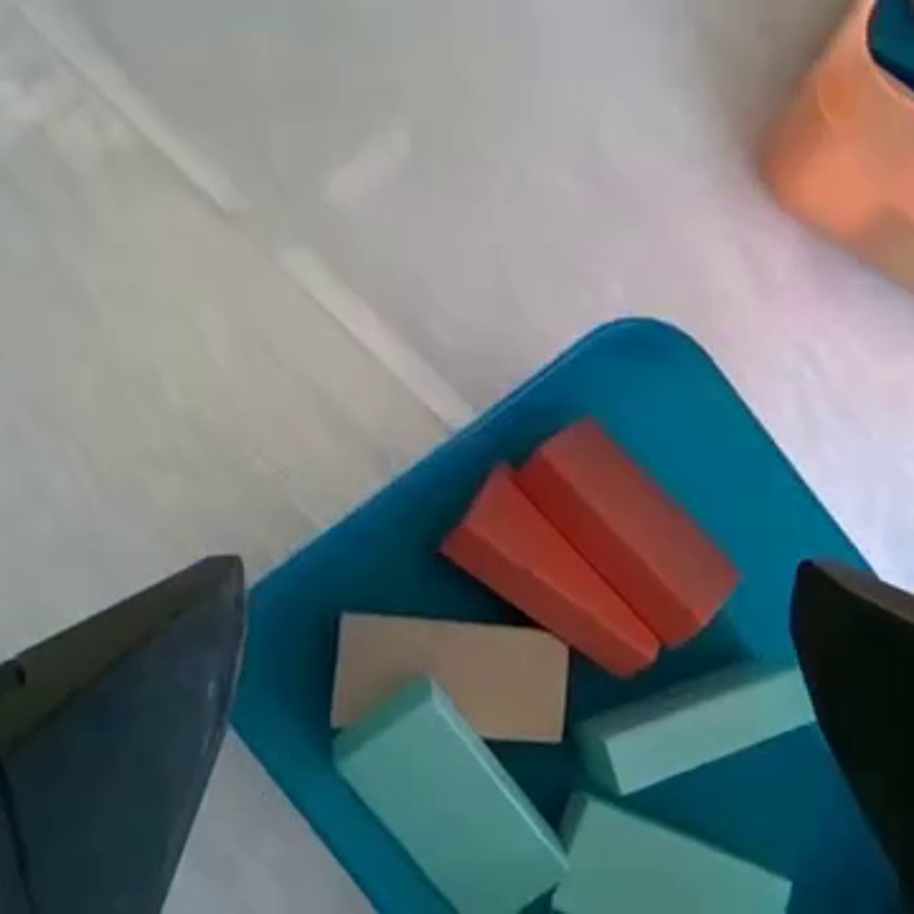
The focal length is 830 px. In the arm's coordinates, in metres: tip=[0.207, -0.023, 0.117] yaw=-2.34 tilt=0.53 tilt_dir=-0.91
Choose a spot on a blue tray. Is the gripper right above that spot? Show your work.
Blue tray: pixel (707, 404)
Where the gripper would land: (450, 593)
Error right in the image ≈ 0.055 m
Error up in the image ≈ 0.044 m
Image right, in the arm's axes = (cos(yaw), sin(yaw)) = (cos(-2.34), sin(-2.34)) = (-0.696, -0.718)
Image up, in the arm's axes = (-sin(yaw), cos(yaw)) = (0.718, -0.696)
Move = error right × image right + error up × image up = 0.055 × (-0.696, -0.718) + 0.044 × (0.718, -0.696) = (-0.007, -0.070) m
Goal = tip + move = (0.207, -0.023) + (-0.007, -0.070) = (0.200, -0.093) m
Length of the move = √((-0.007)² + (-0.070)²) = 0.070 m
Lined up (within 0.02 m)? 0.070 ≥ 0.02, so no
